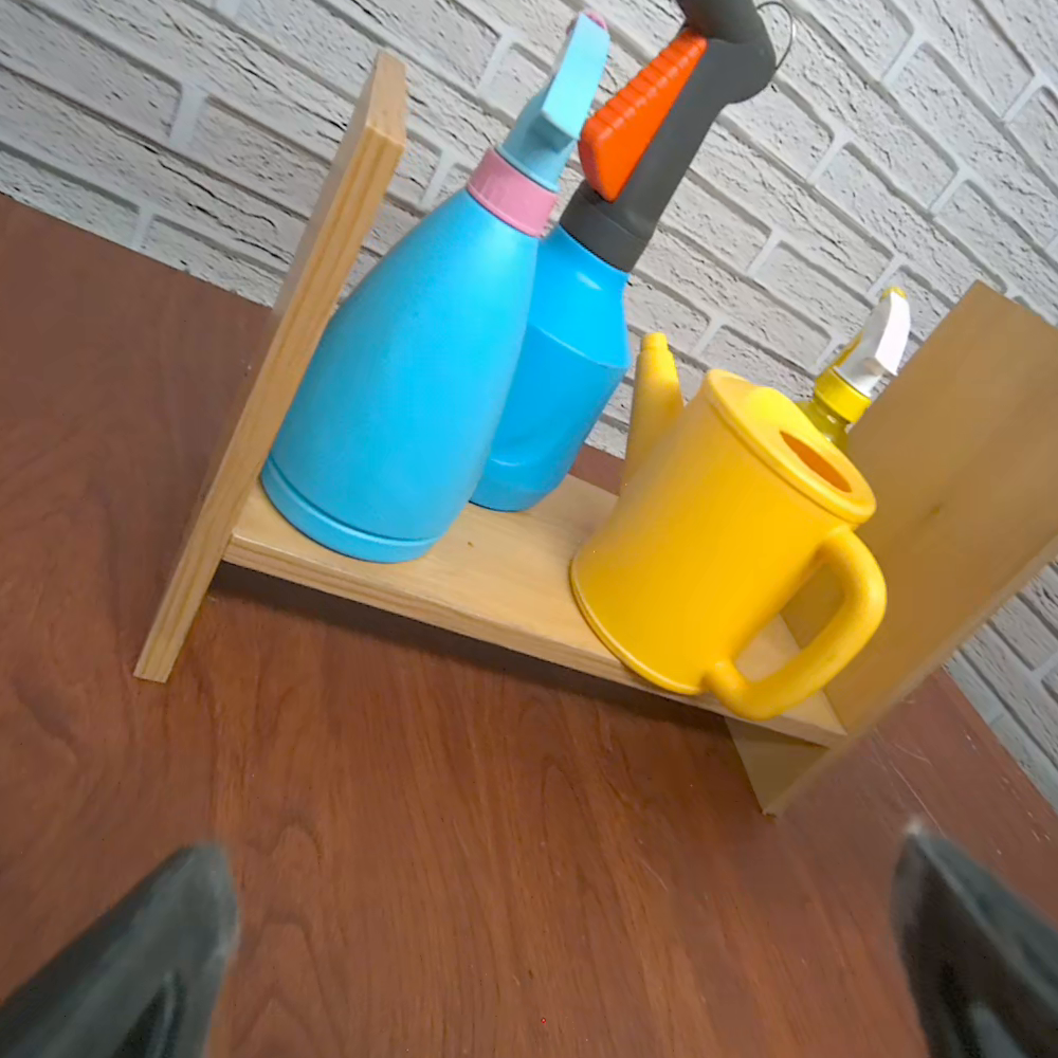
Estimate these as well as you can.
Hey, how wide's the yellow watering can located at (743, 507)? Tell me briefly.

Maybe 12.3 cm.

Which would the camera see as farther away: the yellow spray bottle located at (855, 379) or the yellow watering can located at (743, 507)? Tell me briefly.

Farther: the yellow spray bottle

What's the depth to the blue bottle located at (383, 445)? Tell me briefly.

Depth: 26.8 cm.

